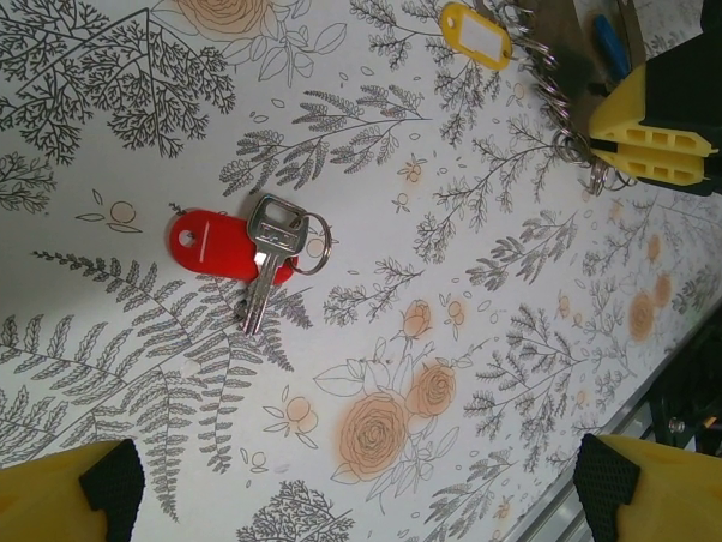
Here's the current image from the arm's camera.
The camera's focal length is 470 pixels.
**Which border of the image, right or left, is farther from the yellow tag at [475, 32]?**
Left.

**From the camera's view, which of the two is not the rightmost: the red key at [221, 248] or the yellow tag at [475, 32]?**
The red key.

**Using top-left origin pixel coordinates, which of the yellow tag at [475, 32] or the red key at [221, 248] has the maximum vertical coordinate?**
The red key.

